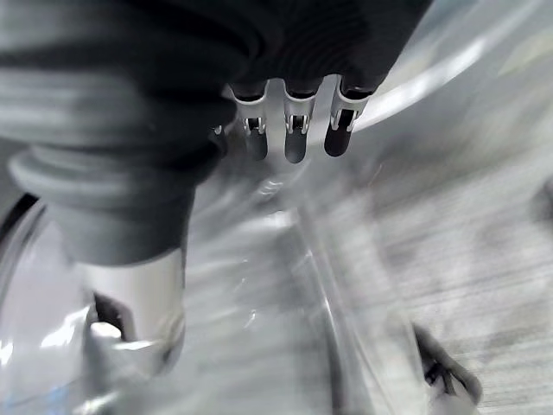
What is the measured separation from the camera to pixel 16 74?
4.2cm

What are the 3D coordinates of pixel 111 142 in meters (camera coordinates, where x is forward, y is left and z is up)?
(0.050, 0.028, 0.014)

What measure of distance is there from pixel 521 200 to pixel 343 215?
0.982 feet

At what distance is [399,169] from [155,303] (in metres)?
0.578

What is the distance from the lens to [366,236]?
0.588 meters

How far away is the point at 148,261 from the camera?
0.262 ft

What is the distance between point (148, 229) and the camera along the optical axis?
0.071 meters

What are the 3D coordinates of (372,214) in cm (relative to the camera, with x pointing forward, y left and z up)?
(58.3, -23.3, 1.2)

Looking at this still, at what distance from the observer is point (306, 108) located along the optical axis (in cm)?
16.5

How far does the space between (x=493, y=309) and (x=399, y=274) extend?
156mm

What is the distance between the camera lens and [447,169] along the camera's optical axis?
51.7 cm

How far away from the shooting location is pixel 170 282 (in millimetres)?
91

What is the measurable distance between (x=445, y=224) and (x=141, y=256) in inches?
22.71

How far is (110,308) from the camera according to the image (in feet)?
0.285

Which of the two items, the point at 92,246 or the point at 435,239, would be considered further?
the point at 435,239

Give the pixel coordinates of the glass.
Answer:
(259, 286)

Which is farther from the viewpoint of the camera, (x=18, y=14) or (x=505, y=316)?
(x=505, y=316)

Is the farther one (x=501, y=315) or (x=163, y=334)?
(x=501, y=315)
